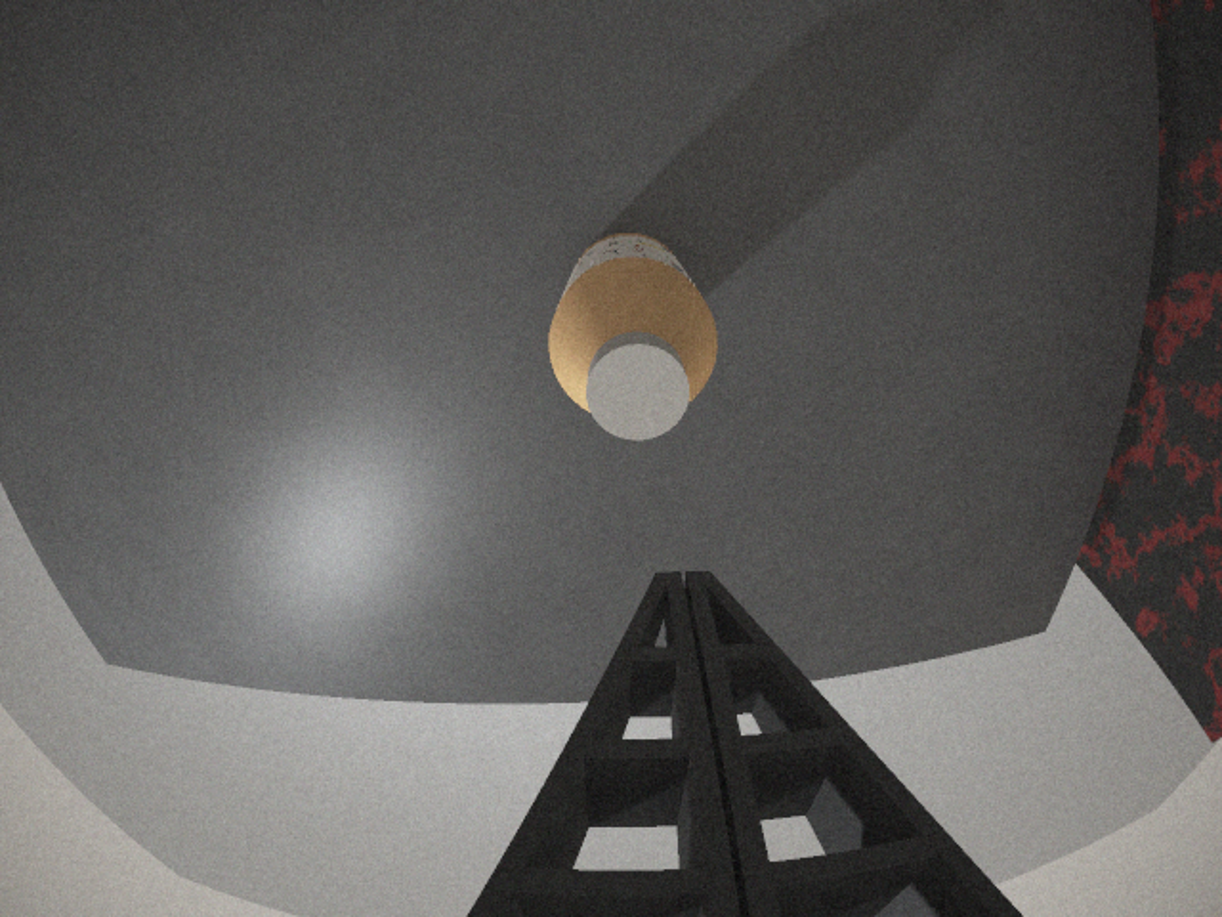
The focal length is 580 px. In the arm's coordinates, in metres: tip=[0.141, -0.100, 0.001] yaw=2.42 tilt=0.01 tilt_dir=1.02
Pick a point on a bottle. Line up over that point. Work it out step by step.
Bottle: at (632, 362)
Going straight down, the gripper lands at: (651, 384)
Offset right in the picture ≈ -0.005 m
Offset up in the picture ≈ 0.007 m
Picture right, in the arm's axes = (cos(yaw), sin(yaw)) = (cos(2.42), sin(2.42)) = (-0.751, 0.661)
Picture up, in the arm's axes = (-sin(yaw), cos(yaw)) = (-0.661, -0.751)
Move = offset right × picture right + offset up × picture up = -0.005 × (-0.751, 0.661) + 0.007 × (-0.661, -0.751) = (-0.001, -0.009) m
Target = tip + move = (0.141, -0.100) + (-0.001, -0.009) = (0.140, -0.109) m
Length of the move = √((-0.001)² + (-0.009)²) = 0.009 m
Lined up to begin with (within 0.02 m)? 0.009 < 0.02, so yes
